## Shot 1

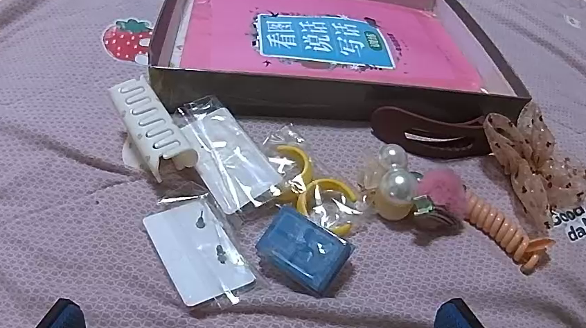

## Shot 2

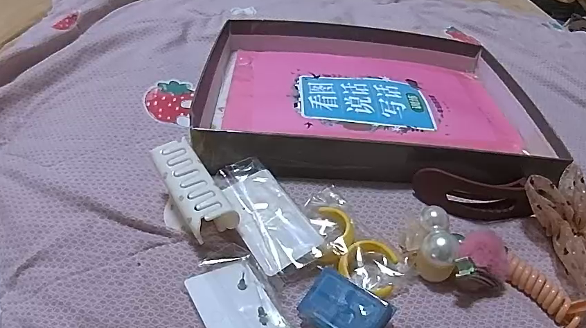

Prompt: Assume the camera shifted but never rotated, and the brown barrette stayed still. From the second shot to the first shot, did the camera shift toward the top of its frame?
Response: no

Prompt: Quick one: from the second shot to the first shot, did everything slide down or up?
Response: up

